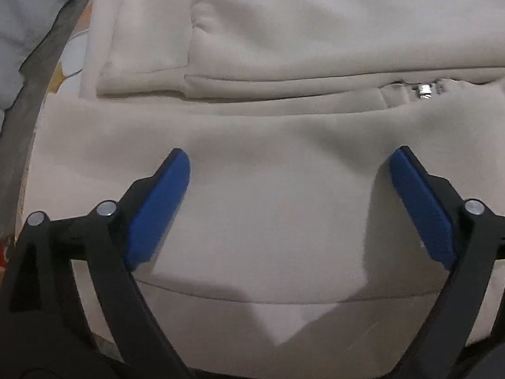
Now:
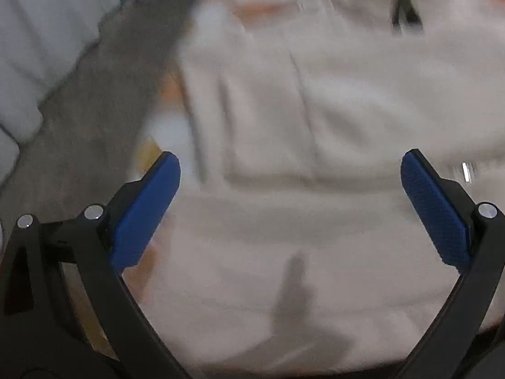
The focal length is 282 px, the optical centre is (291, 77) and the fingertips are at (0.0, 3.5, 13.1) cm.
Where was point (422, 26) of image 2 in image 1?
out of view
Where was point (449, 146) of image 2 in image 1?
[402, 52]
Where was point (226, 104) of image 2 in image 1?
[118, 12]
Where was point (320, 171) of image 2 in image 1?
[196, 74]
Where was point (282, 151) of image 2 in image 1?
[158, 54]
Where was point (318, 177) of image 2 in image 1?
[196, 85]
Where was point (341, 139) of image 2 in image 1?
[233, 35]
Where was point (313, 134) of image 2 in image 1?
[196, 30]
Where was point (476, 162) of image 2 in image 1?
[445, 82]
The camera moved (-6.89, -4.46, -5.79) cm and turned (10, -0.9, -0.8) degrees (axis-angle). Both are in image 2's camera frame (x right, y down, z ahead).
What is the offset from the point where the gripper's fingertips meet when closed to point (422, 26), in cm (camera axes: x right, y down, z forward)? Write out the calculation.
Match in image 1: out of view, so can't triangulate
Depth by eye ≈ 31.1 cm
Right of the camera ≈ 15.9 cm
Down from the camera ≈ -6.2 cm
From the fingertips = (right, down, depth) − fingertips = (15.9, -6.2, 31.1) − (0.0, 3.5, 13.1) = (15.9, -9.7, 18.0) cm
Is that point where the fingertips would close? no
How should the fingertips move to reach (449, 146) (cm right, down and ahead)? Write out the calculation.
Match in image 1: (402, 52)
Lens distortion: too large to triangulate
Depth by eye ≈ 19.9 cm
Right of the camera ≈ 12.9 cm
Down from the camera ≈ 5.7 cm
From the fingertips = (right, down, depth) − fingertips = (12.9, 5.7, 19.9) − (0.0, 3.5, 13.1) = (12.9, 2.2, 6.8) cm
Is that point where the fingertips would close? no
